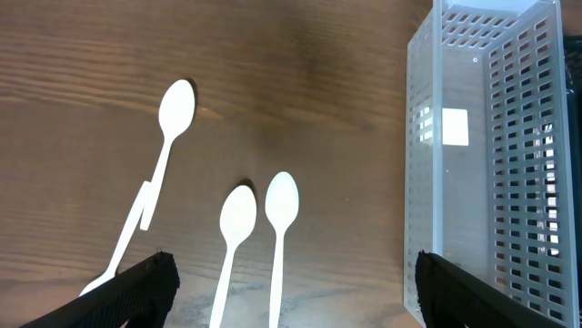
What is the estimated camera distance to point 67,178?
320 mm

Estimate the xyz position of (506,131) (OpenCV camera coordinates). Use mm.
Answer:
(245, -38, 336)

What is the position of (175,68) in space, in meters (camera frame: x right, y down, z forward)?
(-0.138, -0.112, 0.344)

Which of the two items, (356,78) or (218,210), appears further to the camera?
(356,78)

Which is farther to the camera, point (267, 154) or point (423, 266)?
point (267, 154)

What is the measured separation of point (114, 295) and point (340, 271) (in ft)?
0.972

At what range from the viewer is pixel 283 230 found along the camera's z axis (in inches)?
13.02

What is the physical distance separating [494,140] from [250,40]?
1.044 ft

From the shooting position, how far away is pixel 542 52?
11.74 inches

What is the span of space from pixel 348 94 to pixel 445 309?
306 mm

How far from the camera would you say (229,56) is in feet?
1.150

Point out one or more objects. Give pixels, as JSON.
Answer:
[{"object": "clear container", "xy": [481, 156]}]

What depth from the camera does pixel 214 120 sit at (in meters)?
0.340

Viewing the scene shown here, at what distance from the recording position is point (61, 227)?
0.313m

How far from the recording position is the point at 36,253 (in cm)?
30.8

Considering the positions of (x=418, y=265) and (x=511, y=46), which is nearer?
(x=418, y=265)

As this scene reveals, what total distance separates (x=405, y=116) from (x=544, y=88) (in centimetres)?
13.6

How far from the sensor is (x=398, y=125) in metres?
0.358
